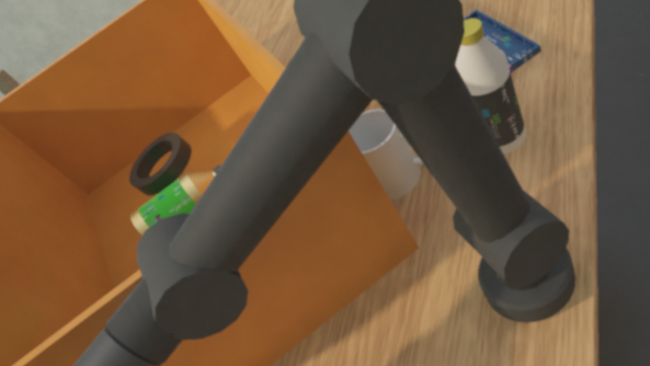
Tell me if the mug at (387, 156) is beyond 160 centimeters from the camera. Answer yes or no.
No

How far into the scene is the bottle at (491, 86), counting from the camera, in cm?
63.7 centimeters

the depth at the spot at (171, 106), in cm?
109.5 centimeters

